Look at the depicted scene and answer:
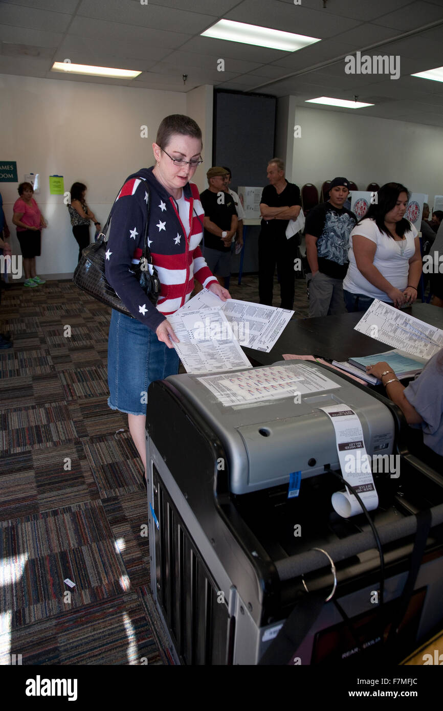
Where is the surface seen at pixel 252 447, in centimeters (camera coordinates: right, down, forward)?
(5, 15, 75)

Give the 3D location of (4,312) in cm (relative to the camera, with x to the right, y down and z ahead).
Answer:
(-233, -46, 495)

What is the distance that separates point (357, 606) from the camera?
2.49ft

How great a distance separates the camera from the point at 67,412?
9.49 ft

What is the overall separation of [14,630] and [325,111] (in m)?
8.71

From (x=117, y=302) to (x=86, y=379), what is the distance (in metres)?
2.06

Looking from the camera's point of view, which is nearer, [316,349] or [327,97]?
[316,349]

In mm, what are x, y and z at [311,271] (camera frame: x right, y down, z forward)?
(614, -572, 3133)

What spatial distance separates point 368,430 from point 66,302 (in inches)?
201

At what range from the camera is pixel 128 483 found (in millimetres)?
2193

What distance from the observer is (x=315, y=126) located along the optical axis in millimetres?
8055

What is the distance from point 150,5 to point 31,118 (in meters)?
3.27

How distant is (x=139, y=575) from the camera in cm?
167

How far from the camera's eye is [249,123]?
6.54 m

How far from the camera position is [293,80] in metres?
5.73

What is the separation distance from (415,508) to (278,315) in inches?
27.1

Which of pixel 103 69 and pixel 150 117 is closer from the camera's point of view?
pixel 103 69

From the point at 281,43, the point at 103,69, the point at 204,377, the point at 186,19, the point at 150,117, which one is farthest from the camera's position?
the point at 150,117

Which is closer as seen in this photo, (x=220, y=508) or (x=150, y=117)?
(x=220, y=508)

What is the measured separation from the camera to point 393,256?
7.76ft

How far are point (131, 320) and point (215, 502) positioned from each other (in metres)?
0.87

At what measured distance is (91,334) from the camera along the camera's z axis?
432cm

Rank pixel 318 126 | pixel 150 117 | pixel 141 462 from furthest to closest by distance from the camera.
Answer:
1. pixel 318 126
2. pixel 150 117
3. pixel 141 462
